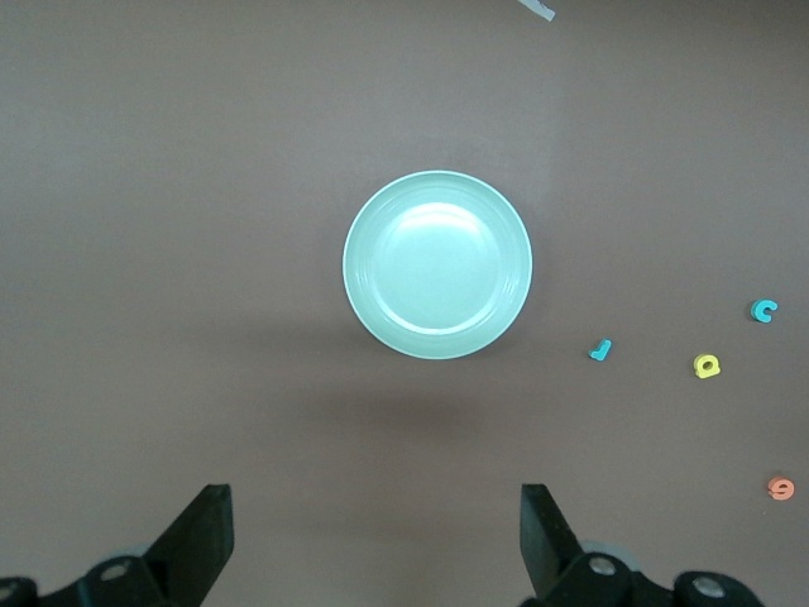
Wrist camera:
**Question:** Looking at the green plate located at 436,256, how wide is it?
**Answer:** Approx. 19.8 cm

